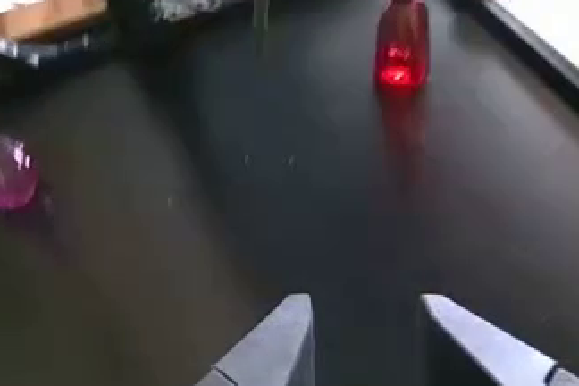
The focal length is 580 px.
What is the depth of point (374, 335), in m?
0.450
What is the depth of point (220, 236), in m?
0.518
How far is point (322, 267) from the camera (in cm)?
49.0
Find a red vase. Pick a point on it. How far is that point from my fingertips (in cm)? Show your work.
Where the fingertips would meet: at (377, 319), depth ~ 10.9 cm
Red vase: at (404, 22), depth ~ 56.6 cm
Ahead = object depth - fingertip depth = 56.6 - 10.9 = 45.7 cm
Right of the fingertips ~ 7.1 cm
Down from the fingertips ~ -21.3 cm
Total distance = sqrt(ahead**2 + right**2 + down**2) = sqrt(45.7**2 + 7.1**2 + (-21.3)**2) = 50.9 cm
